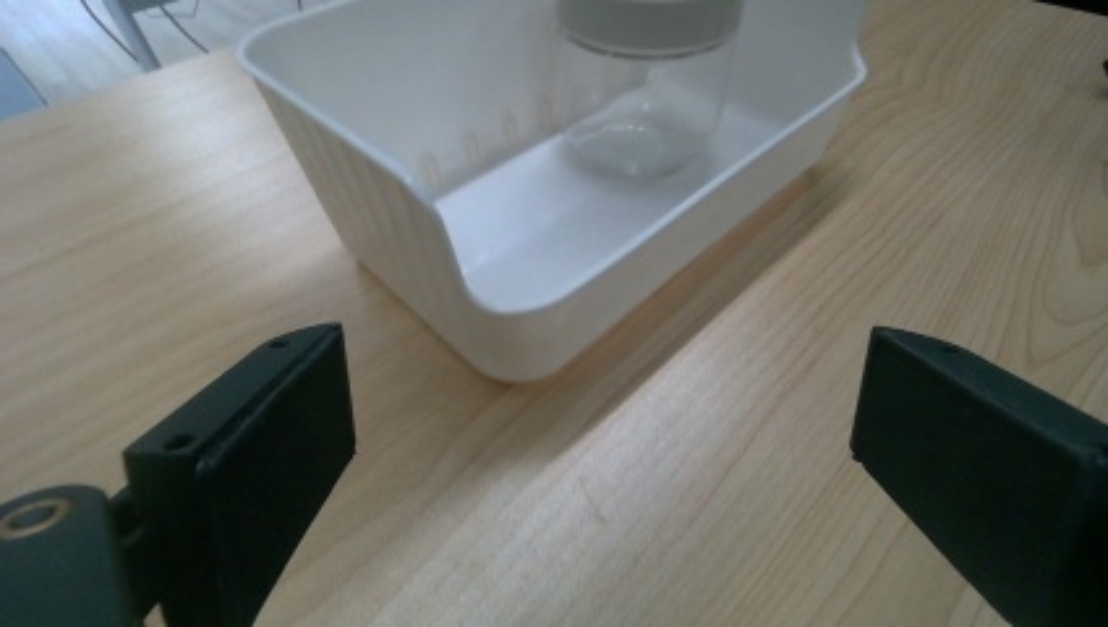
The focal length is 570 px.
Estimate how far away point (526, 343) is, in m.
0.173
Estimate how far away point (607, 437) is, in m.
0.192
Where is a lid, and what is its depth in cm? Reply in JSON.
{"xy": [620, 27], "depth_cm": 21.6}
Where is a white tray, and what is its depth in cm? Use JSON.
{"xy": [521, 246], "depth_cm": 25.3}
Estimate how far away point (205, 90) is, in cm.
36.9
